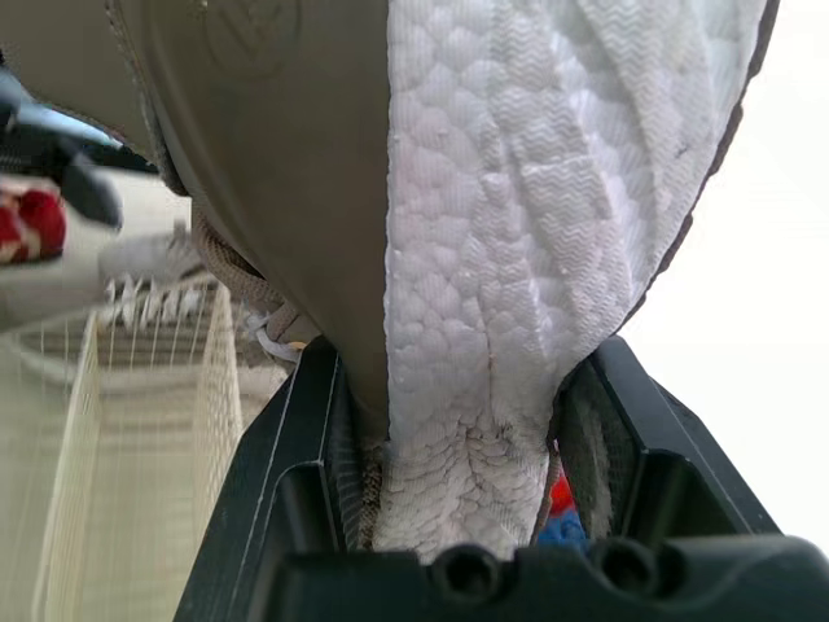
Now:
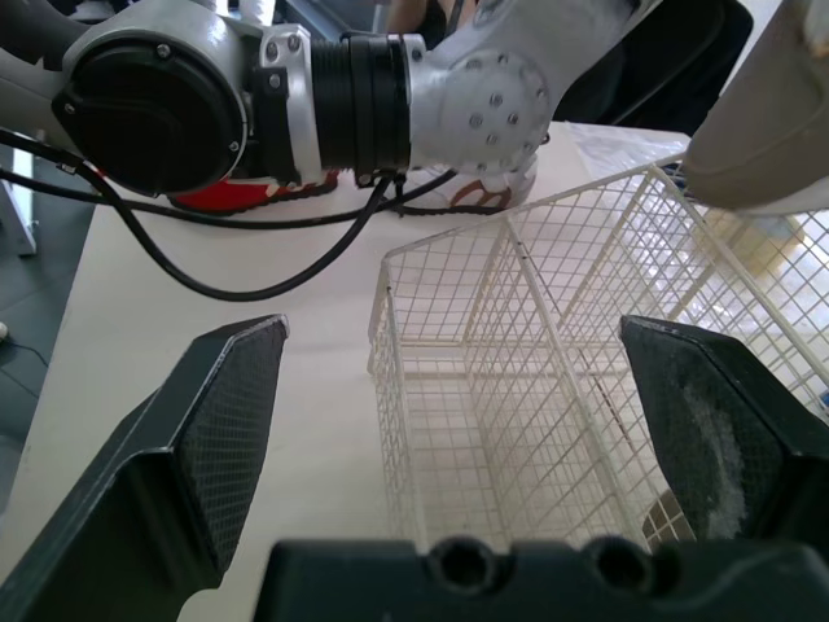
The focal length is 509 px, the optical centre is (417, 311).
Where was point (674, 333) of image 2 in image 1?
on the gripper
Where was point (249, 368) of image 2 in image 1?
on the gripper
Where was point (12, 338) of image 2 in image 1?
out of view
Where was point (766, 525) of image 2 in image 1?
on the gripper
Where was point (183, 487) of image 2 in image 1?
on the gripper
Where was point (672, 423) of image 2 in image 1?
on the gripper
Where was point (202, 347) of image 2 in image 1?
on the gripper
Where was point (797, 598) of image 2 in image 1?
on the gripper
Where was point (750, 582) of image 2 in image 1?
on the gripper
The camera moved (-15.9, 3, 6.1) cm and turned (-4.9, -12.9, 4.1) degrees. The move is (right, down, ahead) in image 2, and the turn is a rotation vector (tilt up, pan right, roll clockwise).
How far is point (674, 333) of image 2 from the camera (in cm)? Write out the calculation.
Same point in image 1: it moves with the camera, so can't triangulate
Estimated depth ~ 8.3 cm
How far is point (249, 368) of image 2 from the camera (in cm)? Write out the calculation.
Same point in image 1: it moves with the camera, so can't triangulate
Estimated depth ~ 8.2 cm
